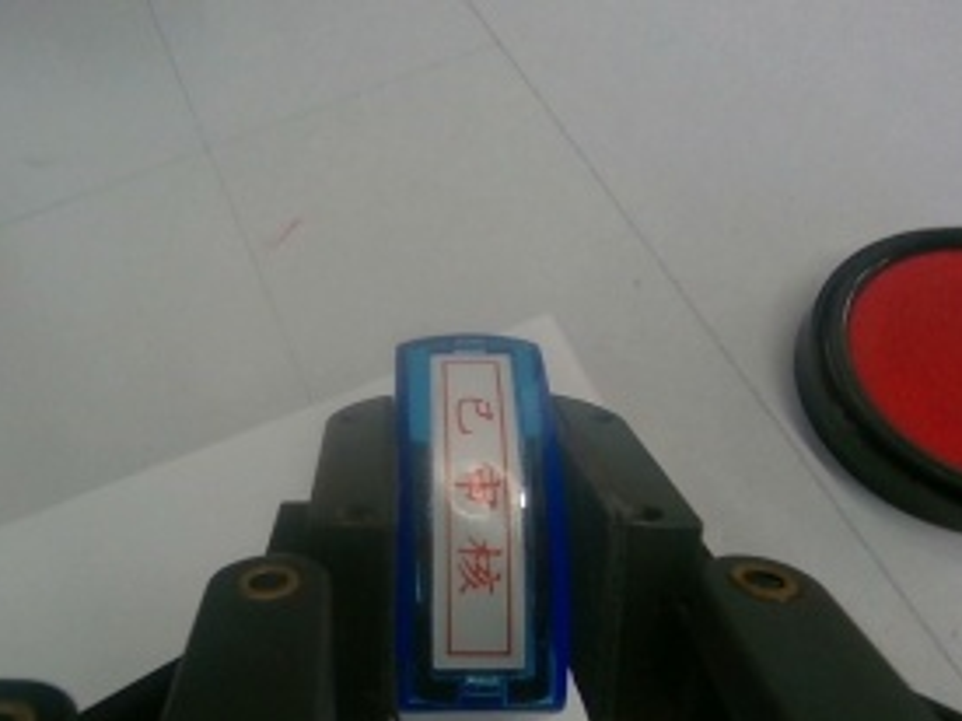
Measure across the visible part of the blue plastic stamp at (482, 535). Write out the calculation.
Physical span ≈ 4.7 cm
Edges: (482, 337), (482, 708)
Span in the image = 708 - 337 = 371 px
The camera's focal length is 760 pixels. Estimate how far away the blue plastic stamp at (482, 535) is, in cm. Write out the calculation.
Distance from the camera = focal length * physical span / span in the image = 760 * 4.7 / 371 = 9.6 cm
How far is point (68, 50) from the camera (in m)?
0.243
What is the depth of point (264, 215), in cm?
20.6
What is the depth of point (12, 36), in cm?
24.9
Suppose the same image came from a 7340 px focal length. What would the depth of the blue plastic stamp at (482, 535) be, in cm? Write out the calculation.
Distance from the camera = focal length * physical span / span in the image = 7340 * 4.7 / 371 = 93.0 cm
